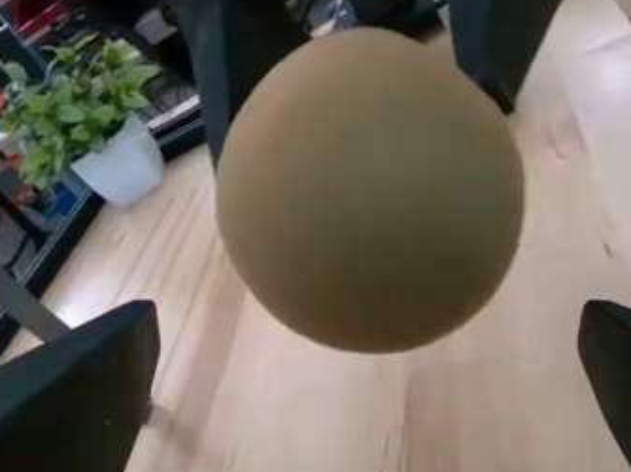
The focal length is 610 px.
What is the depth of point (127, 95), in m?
0.568
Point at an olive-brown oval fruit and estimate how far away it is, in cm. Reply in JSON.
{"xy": [371, 172], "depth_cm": 8.1}
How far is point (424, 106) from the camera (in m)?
0.084
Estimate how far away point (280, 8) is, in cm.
17.6
